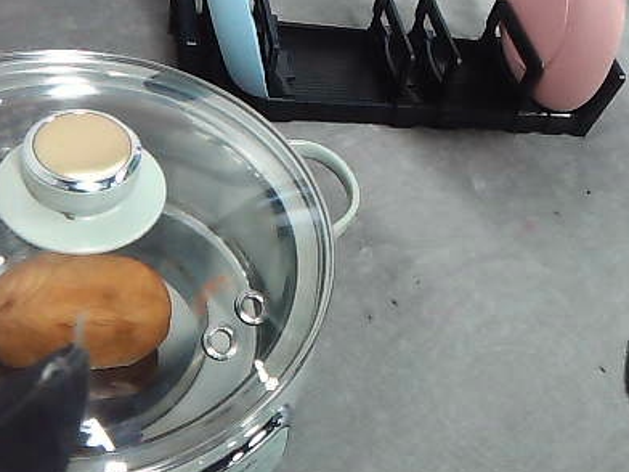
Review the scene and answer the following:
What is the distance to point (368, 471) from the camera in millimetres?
462

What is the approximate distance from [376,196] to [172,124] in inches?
8.59

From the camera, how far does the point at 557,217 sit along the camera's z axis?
0.64 meters

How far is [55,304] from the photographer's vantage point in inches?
14.72

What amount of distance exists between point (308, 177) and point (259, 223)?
0.155ft

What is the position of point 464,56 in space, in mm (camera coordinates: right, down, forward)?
(157, -187, 744)

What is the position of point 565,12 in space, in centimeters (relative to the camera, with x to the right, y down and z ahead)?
(21.0, -18.8, 58.9)

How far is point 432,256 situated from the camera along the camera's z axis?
0.58 meters

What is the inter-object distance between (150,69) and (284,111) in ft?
0.68

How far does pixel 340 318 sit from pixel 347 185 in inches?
4.82

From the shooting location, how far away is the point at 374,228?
0.58m

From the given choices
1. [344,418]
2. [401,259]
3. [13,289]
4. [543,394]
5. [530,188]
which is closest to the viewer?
[13,289]

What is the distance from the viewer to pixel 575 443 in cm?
50.4

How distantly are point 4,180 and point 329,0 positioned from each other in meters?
0.51

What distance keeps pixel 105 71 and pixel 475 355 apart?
31.7cm

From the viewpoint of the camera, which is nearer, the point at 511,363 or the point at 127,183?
the point at 127,183

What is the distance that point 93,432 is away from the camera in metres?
0.41

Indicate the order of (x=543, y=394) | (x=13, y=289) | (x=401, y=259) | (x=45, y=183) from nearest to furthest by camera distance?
(x=45, y=183) < (x=13, y=289) < (x=543, y=394) < (x=401, y=259)

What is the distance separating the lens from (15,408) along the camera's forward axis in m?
0.09

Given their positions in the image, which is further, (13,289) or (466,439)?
(466,439)

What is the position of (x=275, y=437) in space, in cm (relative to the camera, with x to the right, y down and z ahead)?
(-1.8, 9.3, 34.9)

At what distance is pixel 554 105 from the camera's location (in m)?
0.66
